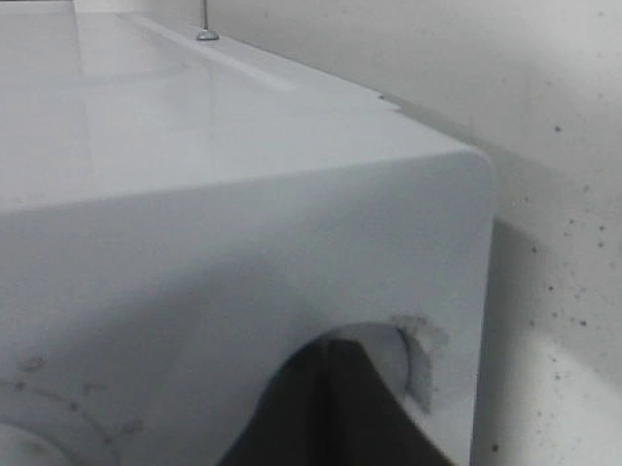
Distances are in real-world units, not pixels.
- What's the spatial distance between the spot at pixel (597, 289) and the spot at pixel (312, 301)?
- Straight-line distance, the spot at pixel (597, 289) to the spot at pixel (312, 301): 55 mm.
- Work out how far the spot at pixel (312, 301) is from the camera's viewpoint.
- From where the picture was taken, the spot at pixel (312, 301) is about 104 mm away.
- Find the depth of the spot at pixel (382, 156).
- The spot at pixel (382, 156) lies at roughly 107 mm from the camera.
- In this image, which is closer: the spot at pixel (23, 454) or the spot at pixel (597, 289)?
- Of the spot at pixel (23, 454) and the spot at pixel (597, 289), the shallower in depth is the spot at pixel (23, 454).
- From this vantage point, how far off is the spot at pixel (26, 261)?
- From the lens, the spot at pixel (26, 261) is about 85 mm away.
- Determine the distance from the spot at pixel (23, 454) to the spot at pixel (382, 156).
- The segment joining the spot at pixel (23, 454) and the spot at pixel (382, 156) has a length of 66 mm.
